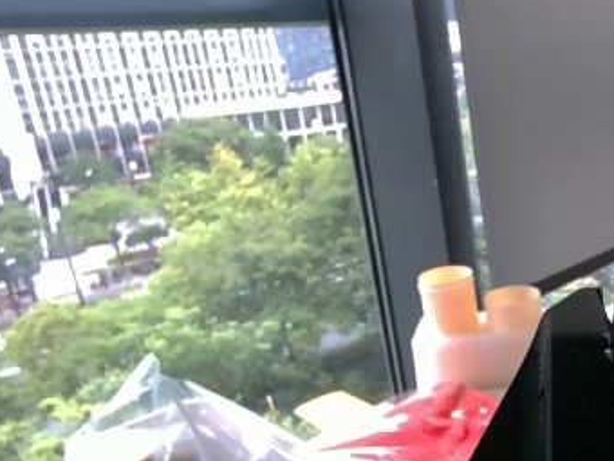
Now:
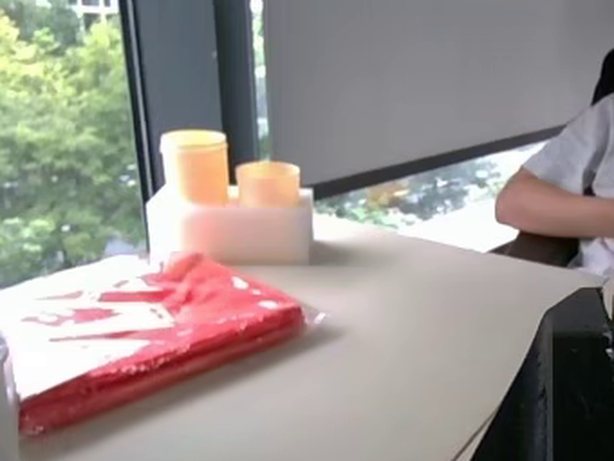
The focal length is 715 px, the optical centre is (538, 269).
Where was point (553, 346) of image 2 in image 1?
on the gripper
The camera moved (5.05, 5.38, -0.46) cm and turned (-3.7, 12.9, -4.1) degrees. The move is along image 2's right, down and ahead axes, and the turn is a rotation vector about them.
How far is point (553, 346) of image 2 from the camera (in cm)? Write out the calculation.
Same point in image 1: it moves with the camera, so can't triangulate
Estimated depth ≈ 7.5 cm
